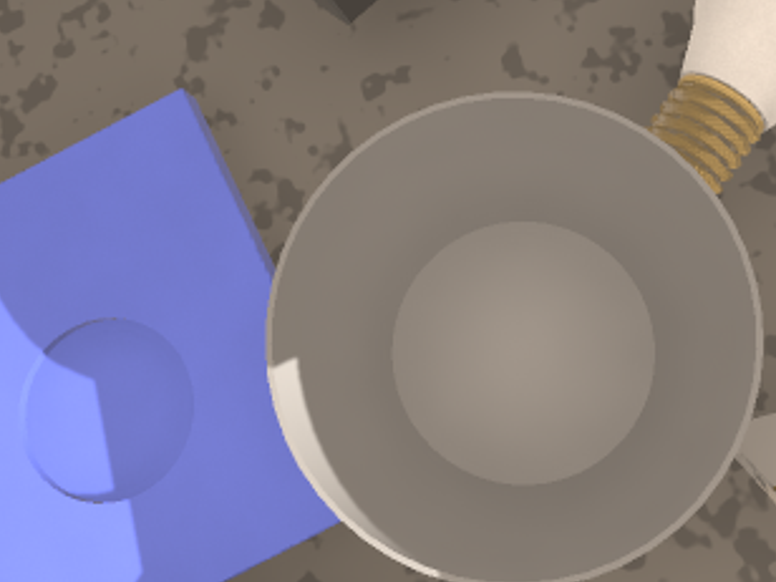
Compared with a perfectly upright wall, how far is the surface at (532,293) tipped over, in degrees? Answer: 90
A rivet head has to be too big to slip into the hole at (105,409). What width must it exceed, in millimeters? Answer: 51
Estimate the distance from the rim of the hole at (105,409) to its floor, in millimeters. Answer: 4
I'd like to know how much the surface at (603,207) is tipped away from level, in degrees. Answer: 74
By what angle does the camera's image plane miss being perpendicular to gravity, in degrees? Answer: 13
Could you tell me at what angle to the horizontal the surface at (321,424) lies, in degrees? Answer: 83
